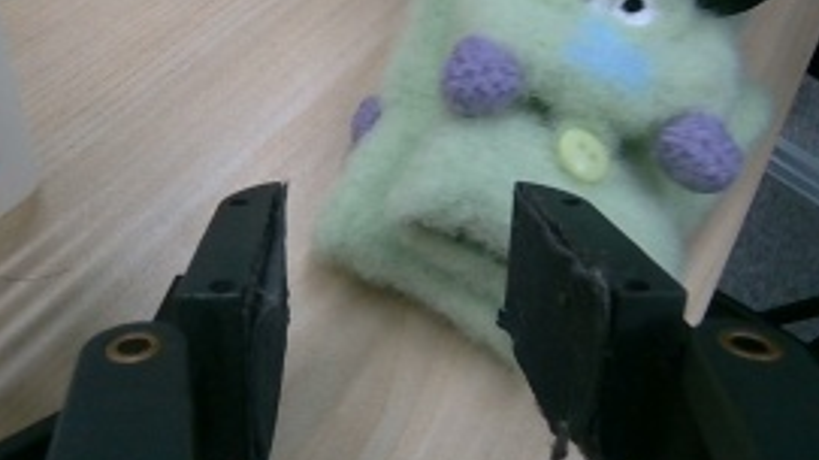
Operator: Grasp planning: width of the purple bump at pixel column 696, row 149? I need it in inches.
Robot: 0.6 inches
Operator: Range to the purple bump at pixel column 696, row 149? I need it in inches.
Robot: 4.9 inches
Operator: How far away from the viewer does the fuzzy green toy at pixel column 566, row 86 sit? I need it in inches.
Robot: 4.8 inches
